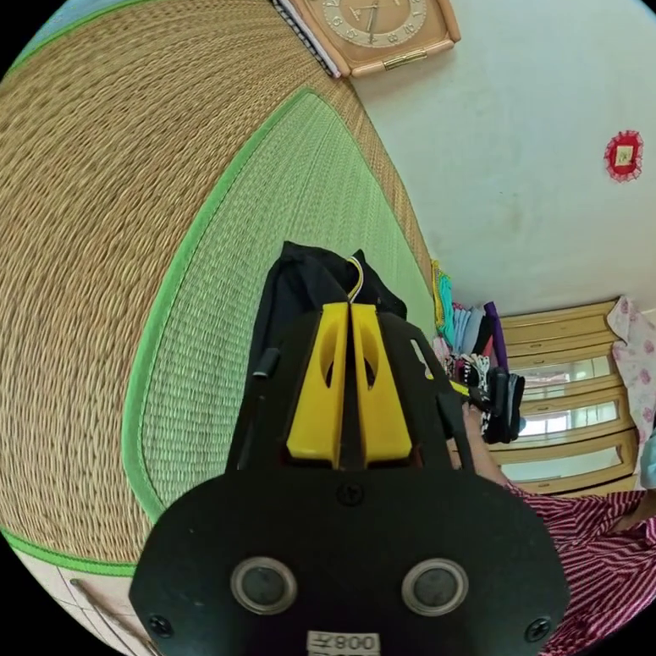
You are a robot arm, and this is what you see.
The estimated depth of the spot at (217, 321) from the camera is 146mm.
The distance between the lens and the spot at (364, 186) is 393mm.
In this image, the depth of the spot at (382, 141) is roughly 532mm.
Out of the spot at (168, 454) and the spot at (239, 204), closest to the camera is the spot at (168, 454).
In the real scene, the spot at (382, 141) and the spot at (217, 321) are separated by 683mm, point to point.
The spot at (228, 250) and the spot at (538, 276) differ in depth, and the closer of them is the spot at (228, 250).
